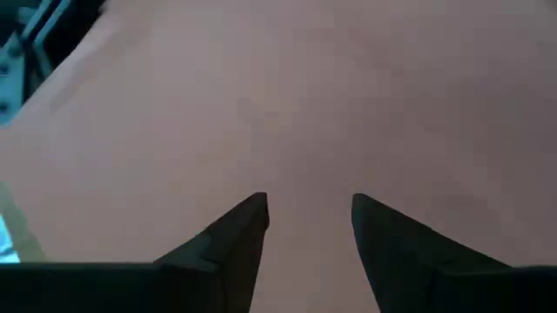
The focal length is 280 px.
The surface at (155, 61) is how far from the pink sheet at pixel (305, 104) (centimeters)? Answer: Approx. 10.6 centimetres.
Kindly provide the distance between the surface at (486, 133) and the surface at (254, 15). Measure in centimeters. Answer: Approx. 12.3 centimetres.
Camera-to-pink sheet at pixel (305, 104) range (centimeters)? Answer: Approx. 14.2 centimetres.
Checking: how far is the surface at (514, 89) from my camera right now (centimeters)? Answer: Approx. 10.7 centimetres.
